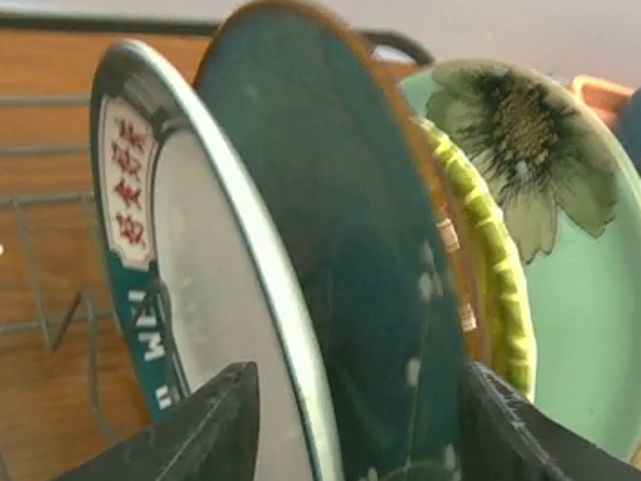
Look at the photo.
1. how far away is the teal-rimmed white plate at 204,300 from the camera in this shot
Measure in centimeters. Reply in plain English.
The depth of the teal-rimmed white plate at 204,300 is 23.6 centimeters.
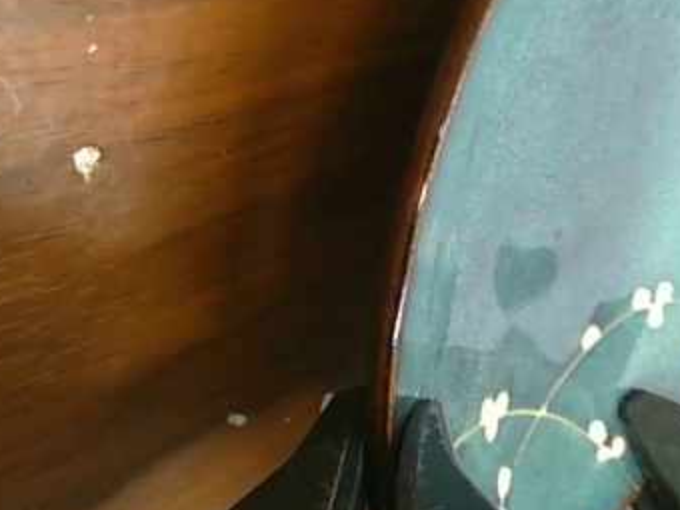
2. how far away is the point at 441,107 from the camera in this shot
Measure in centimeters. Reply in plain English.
The depth of the point at 441,107 is 11.1 centimeters.
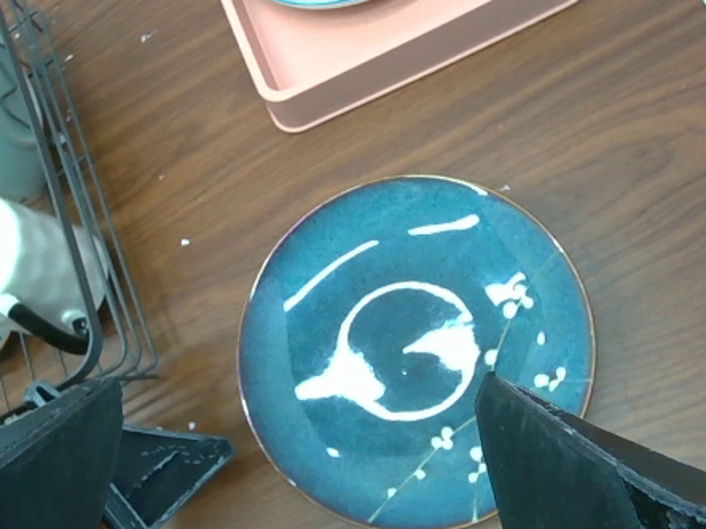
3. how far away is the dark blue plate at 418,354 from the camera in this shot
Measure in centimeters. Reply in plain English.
The depth of the dark blue plate at 418,354 is 39.1 centimeters.
